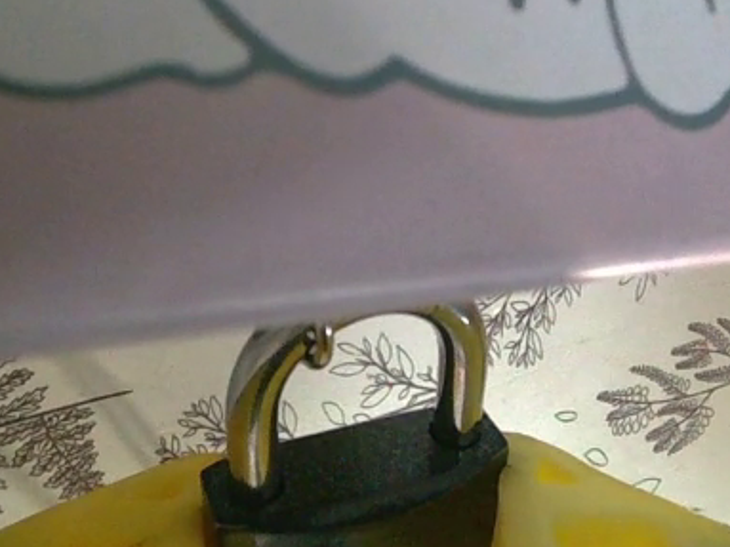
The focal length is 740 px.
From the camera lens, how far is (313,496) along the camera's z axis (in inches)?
2.80

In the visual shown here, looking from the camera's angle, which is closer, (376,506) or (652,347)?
(376,506)

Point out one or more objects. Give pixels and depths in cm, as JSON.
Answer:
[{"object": "silvery shackle", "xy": [351, 477], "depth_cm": 7.4}]

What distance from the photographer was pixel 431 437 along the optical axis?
81 mm

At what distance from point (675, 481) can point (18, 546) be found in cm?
13.7

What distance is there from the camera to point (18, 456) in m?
0.103

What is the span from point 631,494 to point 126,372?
0.228 ft

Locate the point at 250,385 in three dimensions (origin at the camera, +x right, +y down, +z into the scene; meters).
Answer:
(-0.010, 0.010, 0.068)

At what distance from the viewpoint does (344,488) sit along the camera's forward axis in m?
0.072

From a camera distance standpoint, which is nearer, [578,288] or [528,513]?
[528,513]

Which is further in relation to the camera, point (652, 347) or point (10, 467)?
point (652, 347)

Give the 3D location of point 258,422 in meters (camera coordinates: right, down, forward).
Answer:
(-0.010, 0.014, 0.069)

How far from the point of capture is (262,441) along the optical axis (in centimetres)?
7.0

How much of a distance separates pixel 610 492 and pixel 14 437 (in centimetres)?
7.7

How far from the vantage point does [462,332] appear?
7.3 cm

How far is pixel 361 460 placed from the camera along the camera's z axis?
0.251ft

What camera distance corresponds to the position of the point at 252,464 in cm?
7.0
